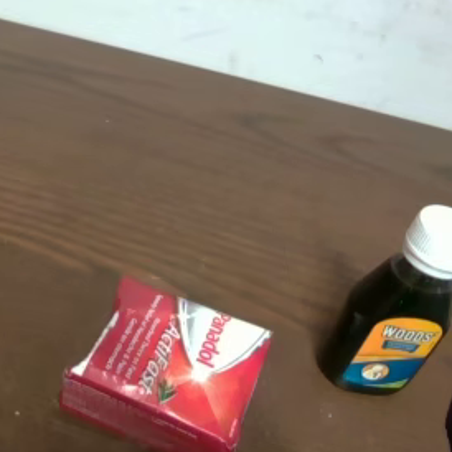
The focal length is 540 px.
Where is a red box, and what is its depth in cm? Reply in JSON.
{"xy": [162, 383], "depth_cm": 24.3}
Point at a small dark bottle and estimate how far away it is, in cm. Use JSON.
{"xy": [393, 327], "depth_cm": 26.2}
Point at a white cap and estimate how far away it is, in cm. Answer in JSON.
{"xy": [444, 236], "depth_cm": 23.4}
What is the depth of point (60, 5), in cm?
61.1
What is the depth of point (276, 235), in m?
0.395
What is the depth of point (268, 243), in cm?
38.6
